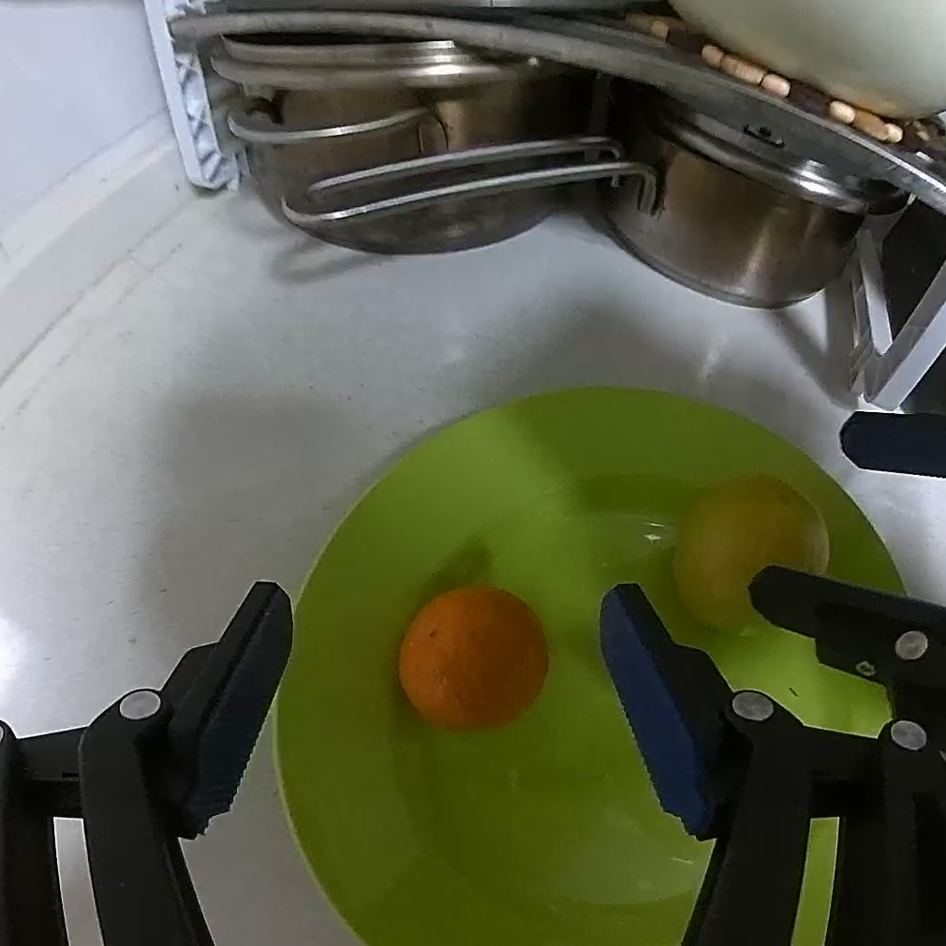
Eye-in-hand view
[request] With the gripper camera view in mind, would the orange at (476, 648) be narrower than 1.1 inches? Write 1 for yes and 0 for no.
[reply] 0
[request] Using the yellow-green fruit at (746, 525) as the origin, is the green plate at (517, 872) up or down along the image's vertical axis?
[reply] down
[request] Consider the orange at (476, 648). Is the yellow-green fruit at (746, 525) to its right or its left in the image?
[reply] right
[request] In the image, should the orange at (476, 648) move up or down to reach the green plate at (517, 872)?
[reply] down
[request] Horizontal position check: is the green plate at (517, 872) right or left of the yellow-green fruit at (746, 525) in the image?
[reply] left
